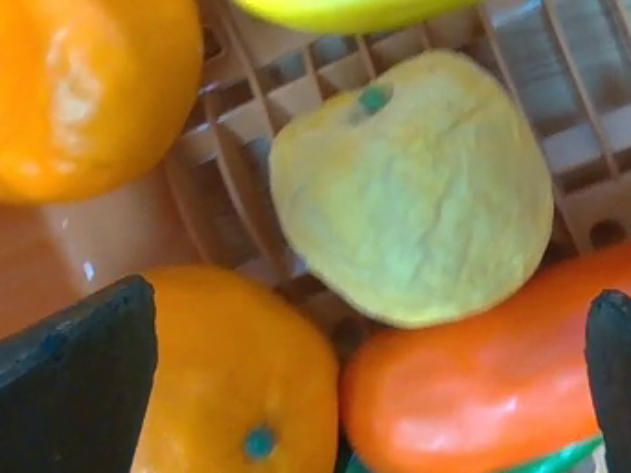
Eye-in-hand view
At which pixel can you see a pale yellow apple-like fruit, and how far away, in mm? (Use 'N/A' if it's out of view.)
x=411, y=210, 157 mm

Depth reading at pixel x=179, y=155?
226 mm

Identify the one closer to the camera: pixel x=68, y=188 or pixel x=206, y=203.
pixel x=68, y=188

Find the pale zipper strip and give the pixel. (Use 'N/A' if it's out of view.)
N/A

